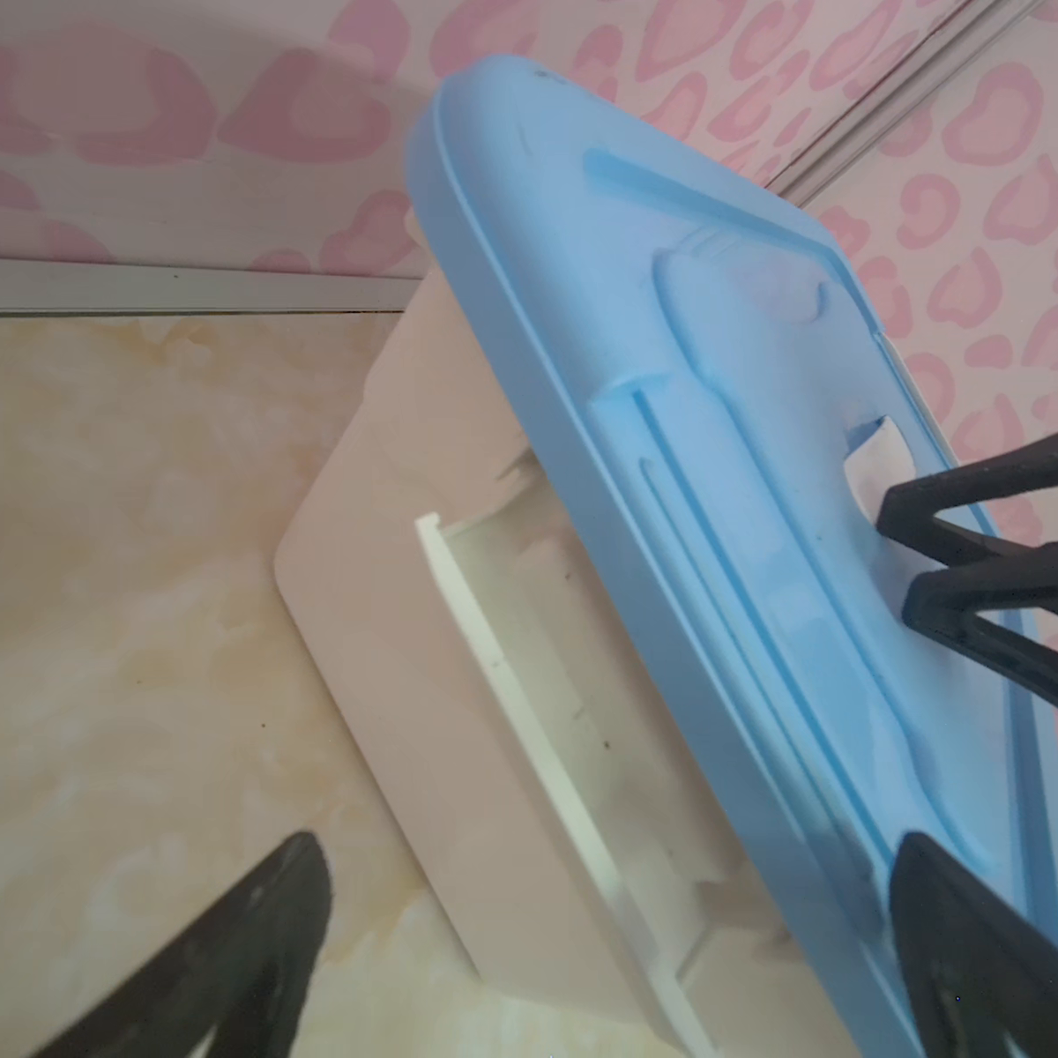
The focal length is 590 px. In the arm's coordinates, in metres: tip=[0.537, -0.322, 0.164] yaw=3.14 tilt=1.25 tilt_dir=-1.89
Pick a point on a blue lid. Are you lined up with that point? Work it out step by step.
Blue lid: at (668, 314)
Where the gripper would land if it went straight down: (256, 946)
Error right in the image ≈ -0.009 m (as if seen from straight overhead; perspective puts the point's pixel right of the landing spot)
Error up in the image ≈ 0.095 m
Image right, in the arm's axes = (cos(yaw), sin(yaw)) = (cos(3.14), sin(3.14)) = (-1.000, 0.002)
Image up, in the arm's axes = (-sin(yaw), cos(yaw)) = (-0.002, -1.000)
Move = error right × image right + error up × image up = -0.009 × (-1.000, 0.002) + 0.095 × (-0.002, -1.000) = (0.009, -0.095) m
New position = tip + move = (0.537, -0.322) + (0.009, -0.095) = (0.546, -0.417) m
Distance to move = √(0.009² + (-0.095)²) = 0.095 m
Lined up (within 0.02 m)? 0.095 ≥ 0.02, so no
